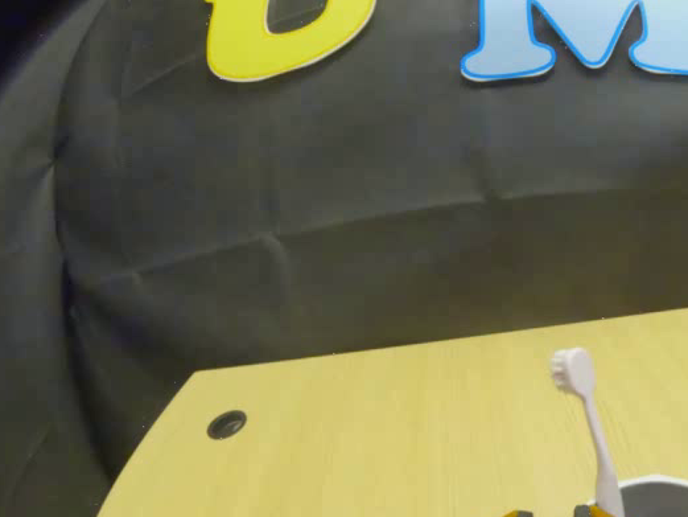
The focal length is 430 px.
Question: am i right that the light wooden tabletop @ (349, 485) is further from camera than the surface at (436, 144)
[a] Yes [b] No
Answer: [b] No

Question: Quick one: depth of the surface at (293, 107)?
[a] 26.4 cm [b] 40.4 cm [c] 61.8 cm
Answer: [c] 61.8 cm

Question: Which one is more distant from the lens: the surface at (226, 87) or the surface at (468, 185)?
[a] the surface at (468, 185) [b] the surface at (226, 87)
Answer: [b] the surface at (226, 87)

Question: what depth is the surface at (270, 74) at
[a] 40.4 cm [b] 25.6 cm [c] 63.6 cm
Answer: [c] 63.6 cm

